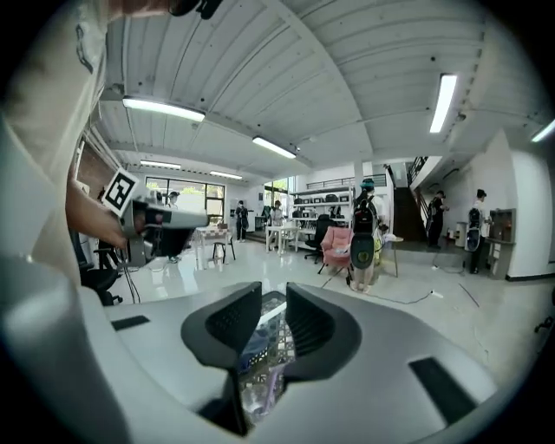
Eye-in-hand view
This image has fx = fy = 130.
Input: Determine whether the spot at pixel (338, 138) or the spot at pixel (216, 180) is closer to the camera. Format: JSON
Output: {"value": "spot at pixel (338, 138)"}
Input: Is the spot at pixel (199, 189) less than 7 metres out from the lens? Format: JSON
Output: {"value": true}
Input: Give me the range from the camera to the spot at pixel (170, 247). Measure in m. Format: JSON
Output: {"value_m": 0.20}
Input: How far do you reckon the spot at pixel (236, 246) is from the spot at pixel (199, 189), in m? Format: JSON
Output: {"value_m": 2.99}
